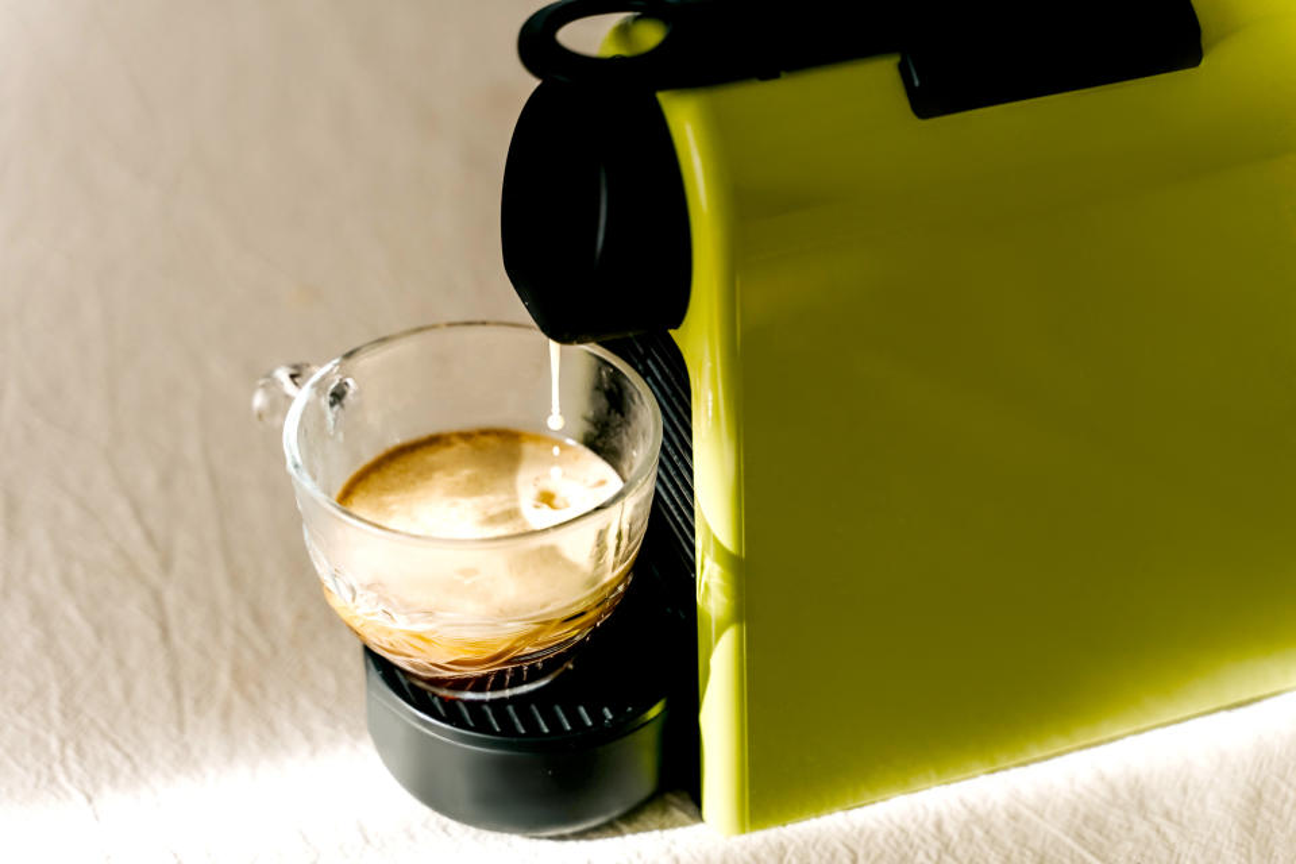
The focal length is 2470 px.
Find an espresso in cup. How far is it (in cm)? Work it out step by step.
Pixel: (479, 585)
Edge pixels: (461, 687), (509, 431)
Span in pixels = sqrt((509 - 461)^2 + (687 - 431)^2) = 260 px
Real span: about 5.9 cm
Depth = focal length * real span / span in pixels = 2470 * 5.9 / 260 = 56.0 cm
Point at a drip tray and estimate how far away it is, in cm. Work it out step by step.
Pixel: (543, 731)
Edge pixels: (392, 774), (694, 685)
Span in pixels = sqrt((694 - 392)^2 + (774 - 685)^2) = 315 px
Real span: about 7.1 cm
Depth = focal length * real span / span in pixels = 2470 * 7.1 / 315 = 55.7 cm
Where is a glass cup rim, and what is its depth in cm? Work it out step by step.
Pixel: (465, 542)
Edge pixels: (284, 444), (659, 444)
Span in pixels = 659 - 284 = 375 px
Real span: about 8.1 cm
Depth = focal length * real span / span in pixels = 2470 * 8.1 / 375 = 53.4 cm
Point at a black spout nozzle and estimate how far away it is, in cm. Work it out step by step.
Pixel: (594, 213)
Edge pixels: (578, 87), (610, 338)
Span in pixels = sqrt((610 - 578)^2 + (338 - 87)^2) = 253 px
Real span: about 5.1 cm
Depth = focal length * real span / span in pixels = 2470 * 5.1 / 253 = 49.8 cm
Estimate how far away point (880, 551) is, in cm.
53.3
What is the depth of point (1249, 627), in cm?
58.3
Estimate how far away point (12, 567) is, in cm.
64.0
